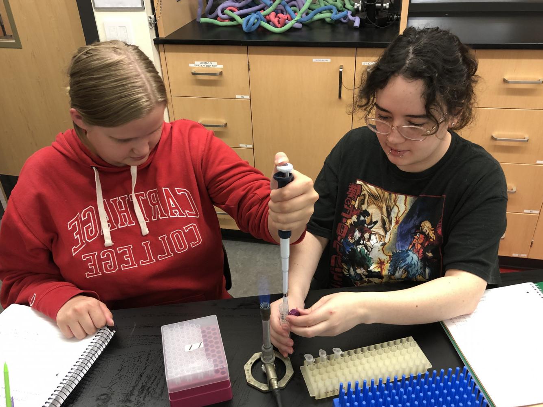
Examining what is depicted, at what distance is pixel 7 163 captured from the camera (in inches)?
110

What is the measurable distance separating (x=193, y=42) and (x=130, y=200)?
48.9 inches

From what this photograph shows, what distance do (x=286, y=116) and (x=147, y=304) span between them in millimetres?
1324

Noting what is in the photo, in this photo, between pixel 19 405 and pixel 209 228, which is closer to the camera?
pixel 19 405

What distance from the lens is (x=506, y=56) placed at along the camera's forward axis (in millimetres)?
1823

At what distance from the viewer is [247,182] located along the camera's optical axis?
1076mm

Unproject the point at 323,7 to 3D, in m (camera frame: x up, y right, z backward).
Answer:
(0.98, 0.26, -2.21)

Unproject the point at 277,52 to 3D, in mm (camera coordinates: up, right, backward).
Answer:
(686, 25, -2014)

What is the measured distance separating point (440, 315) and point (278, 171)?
1.53ft

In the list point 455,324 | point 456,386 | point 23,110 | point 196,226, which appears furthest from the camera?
point 23,110

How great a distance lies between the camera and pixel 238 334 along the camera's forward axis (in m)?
0.87

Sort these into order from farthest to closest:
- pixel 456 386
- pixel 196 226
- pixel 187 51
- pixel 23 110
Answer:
pixel 23 110, pixel 187 51, pixel 196 226, pixel 456 386

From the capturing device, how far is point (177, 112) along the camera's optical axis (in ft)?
7.38

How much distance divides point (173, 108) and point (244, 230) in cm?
133

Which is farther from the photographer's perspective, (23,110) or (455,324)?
(23,110)

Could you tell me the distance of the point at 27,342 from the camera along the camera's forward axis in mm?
852

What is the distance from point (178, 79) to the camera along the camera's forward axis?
2156 millimetres

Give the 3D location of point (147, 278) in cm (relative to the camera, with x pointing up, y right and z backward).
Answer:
(-18, -29, -104)

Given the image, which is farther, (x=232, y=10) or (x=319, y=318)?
(x=232, y=10)

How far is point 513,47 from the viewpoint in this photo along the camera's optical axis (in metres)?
1.79

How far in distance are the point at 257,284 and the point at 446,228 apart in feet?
4.36

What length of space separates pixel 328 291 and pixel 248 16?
1626 millimetres

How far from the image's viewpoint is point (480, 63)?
1.86 meters
